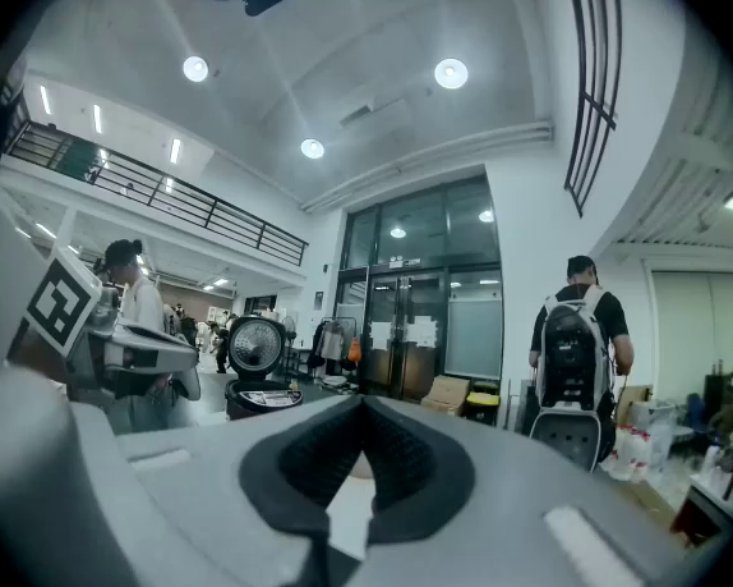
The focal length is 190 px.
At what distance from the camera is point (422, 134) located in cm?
301.8

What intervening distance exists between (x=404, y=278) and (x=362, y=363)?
1910 mm

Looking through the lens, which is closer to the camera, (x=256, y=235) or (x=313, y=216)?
(x=256, y=235)

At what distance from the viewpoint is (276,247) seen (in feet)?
15.057

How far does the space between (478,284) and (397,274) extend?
151.0cm

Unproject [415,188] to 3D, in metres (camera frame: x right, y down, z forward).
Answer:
(1.088, -2.335, 3.941)

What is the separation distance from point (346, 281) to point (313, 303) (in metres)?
0.964

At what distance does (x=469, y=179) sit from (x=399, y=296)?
9.227 ft

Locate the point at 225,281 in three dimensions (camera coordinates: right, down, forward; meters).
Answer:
(-4.281, -0.385, 5.081)

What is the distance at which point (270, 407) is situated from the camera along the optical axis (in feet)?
1.552

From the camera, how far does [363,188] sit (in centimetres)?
438.8

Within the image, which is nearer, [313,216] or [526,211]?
[526,211]

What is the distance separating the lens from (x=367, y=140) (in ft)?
10.851

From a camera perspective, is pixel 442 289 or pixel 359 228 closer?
pixel 442 289

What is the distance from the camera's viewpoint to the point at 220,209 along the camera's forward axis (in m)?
3.365

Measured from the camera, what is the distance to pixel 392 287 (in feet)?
12.402

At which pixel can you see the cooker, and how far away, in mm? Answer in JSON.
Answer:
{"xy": [259, 361], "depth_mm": 777}

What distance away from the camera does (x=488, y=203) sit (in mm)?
3062
